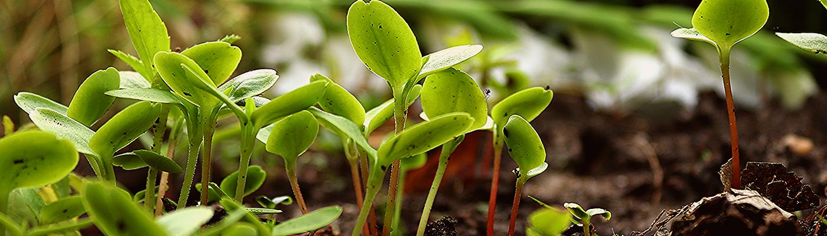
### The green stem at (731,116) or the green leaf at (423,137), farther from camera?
green stem

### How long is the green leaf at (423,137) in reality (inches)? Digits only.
1.0

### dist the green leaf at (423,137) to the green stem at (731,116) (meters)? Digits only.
0.105

